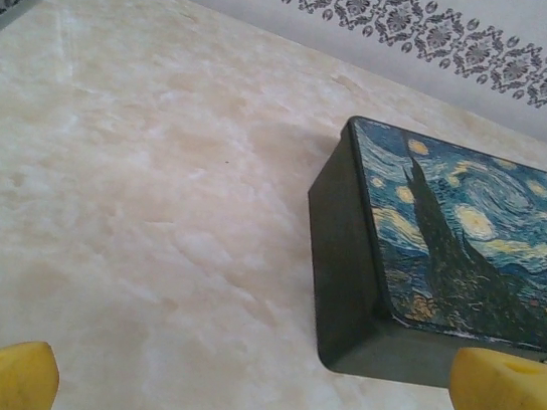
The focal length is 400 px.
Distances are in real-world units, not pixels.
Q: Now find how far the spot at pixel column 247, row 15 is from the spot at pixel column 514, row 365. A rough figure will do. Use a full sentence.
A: The spot at pixel column 514, row 365 and the spot at pixel column 247, row 15 are 57 centimetres apart.
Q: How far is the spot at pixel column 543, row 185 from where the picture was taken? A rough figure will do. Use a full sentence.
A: The scene depth at the spot at pixel column 543, row 185 is 35 centimetres.
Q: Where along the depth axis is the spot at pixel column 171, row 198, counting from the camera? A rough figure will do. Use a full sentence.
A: From where the picture was taken, the spot at pixel column 171, row 198 is about 32 centimetres away.
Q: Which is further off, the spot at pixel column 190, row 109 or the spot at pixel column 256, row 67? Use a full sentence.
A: Checking the spot at pixel column 190, row 109 against the spot at pixel column 256, row 67, the farther from the camera turns out to be the spot at pixel column 256, row 67.
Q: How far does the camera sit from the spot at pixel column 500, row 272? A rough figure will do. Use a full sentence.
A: From the lens, the spot at pixel column 500, row 272 is about 26 centimetres away.
